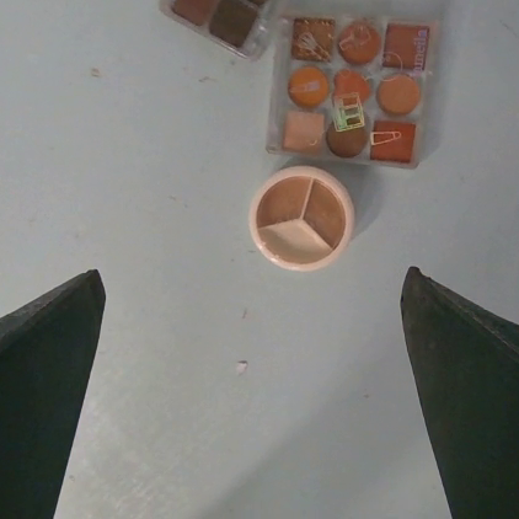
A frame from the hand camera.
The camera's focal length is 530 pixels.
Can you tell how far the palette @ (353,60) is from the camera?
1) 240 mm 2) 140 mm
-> 1
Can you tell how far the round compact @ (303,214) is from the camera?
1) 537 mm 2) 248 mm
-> 2
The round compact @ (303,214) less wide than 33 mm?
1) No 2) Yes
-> 1
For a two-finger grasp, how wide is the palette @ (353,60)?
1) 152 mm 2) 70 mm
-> 2
